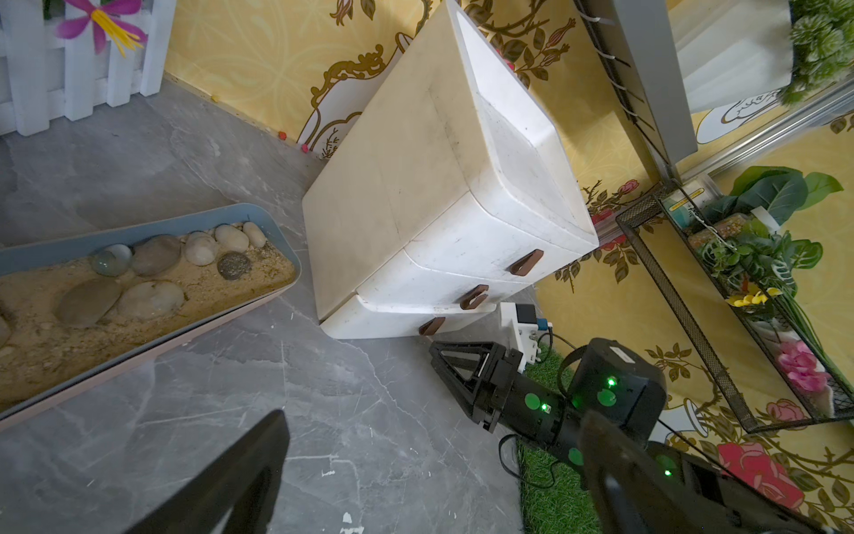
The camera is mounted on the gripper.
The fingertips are 22.7 centimeters off the table.
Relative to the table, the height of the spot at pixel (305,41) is 11.7 centimeters.
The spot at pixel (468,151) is 24.1 centimeters above the table.
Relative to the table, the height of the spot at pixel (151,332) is 3.7 centimeters.
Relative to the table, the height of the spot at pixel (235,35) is 7.3 centimeters.
